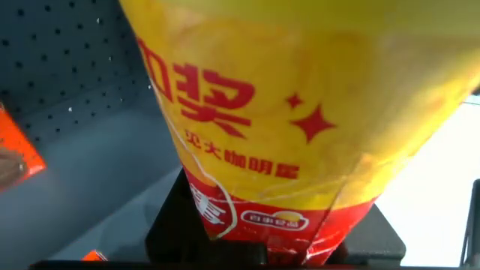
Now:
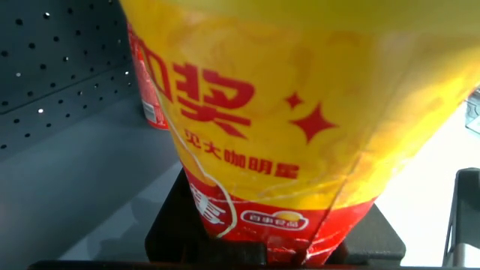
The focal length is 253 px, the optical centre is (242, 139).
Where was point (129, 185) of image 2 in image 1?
[157, 169]
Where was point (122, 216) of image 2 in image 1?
[151, 194]
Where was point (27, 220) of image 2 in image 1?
[74, 191]
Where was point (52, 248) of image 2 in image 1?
[93, 215]
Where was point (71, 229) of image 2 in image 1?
[108, 202]
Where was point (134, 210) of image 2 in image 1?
[161, 190]
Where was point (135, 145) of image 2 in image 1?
[163, 135]
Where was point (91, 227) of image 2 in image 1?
[125, 201]
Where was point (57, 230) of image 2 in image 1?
[97, 201]
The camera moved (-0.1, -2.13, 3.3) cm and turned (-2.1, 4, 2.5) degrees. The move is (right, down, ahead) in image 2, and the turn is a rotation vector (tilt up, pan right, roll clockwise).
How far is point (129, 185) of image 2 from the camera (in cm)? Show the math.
Match in image 1: (157, 169)
Lens distortion: small
Without the rotation = (157, 169) rotated by (2.1, -4, -2.5) degrees = (138, 164)
Parallax in y = 164 - 185 = -21 px
Pixels from centre = 164 - 139 = 25 px
Depth = (focal length · move down - pixels from centre · move ahead) / parallax = (253 · (-2.13) - 25 · 3.3) / (-21) = (-538.89 - 82.5) / (-21) = -621.39 / (-21) = 29.6 cm
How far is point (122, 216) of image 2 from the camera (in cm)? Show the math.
Match in image 1: (151, 194)
Lens distortion: small
Without the rotation = (151, 194) rotated by (2.1, -4, -2.5) degrees = (134, 190)
Parallax in y = 190 - 216 = -26 px
Pixels from centre = 190 - 139 = 51 px
Depth = (focal length · move down - pixels from centre · move ahead) / parallax = (253 · (-2.13) - 51 · 3.3) / (-26) = (-538.89 - 168.3) / (-26) = -707.19 / (-26) = 27.2 cm
